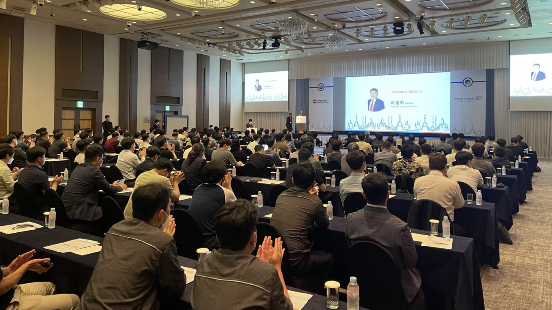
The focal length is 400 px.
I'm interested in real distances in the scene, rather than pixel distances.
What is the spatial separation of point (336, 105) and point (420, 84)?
13.4 feet

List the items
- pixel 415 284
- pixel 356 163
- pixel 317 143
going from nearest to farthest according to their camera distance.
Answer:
pixel 415 284 → pixel 356 163 → pixel 317 143

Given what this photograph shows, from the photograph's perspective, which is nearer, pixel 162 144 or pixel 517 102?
pixel 162 144

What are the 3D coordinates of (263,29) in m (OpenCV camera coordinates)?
(-0.45, -4.45, 14.08)

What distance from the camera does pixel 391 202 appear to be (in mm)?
4805

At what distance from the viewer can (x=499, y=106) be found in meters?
15.6

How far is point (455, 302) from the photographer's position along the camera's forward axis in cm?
289

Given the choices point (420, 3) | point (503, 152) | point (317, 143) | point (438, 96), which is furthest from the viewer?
point (438, 96)

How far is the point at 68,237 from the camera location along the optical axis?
2.97 metres

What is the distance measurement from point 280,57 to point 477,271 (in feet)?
57.7

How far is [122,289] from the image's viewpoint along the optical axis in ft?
6.15

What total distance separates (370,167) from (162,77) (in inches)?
513

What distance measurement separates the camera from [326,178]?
5.73 metres

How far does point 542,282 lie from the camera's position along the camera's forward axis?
3973 mm

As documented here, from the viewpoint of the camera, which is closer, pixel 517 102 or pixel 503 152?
pixel 503 152

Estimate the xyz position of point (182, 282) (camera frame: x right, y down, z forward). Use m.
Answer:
(-0.47, 0.65, 2.02)

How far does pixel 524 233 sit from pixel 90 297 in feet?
19.3

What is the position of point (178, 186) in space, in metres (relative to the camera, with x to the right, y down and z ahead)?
(-1.43, 0.46, 5.84)

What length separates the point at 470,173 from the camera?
16.6ft

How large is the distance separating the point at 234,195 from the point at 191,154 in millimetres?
2568

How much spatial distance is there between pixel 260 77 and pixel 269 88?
87cm

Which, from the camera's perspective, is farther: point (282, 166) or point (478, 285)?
point (282, 166)

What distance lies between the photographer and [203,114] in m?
19.9
